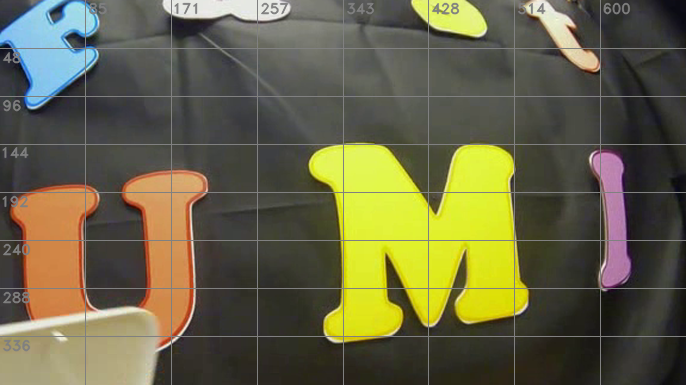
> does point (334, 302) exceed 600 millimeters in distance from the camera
No
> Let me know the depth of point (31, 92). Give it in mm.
490
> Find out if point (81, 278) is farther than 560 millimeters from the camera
No
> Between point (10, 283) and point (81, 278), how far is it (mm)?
127
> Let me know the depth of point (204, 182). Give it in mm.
496
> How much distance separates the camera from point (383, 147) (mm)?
564
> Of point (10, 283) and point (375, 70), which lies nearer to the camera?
point (10, 283)
